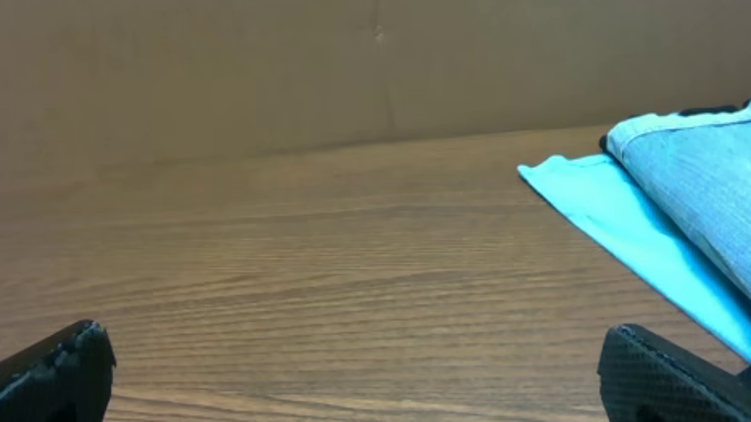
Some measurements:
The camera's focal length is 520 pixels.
* **tool tip to the sky-blue garment located at (587, 186):** 42.4 centimeters.
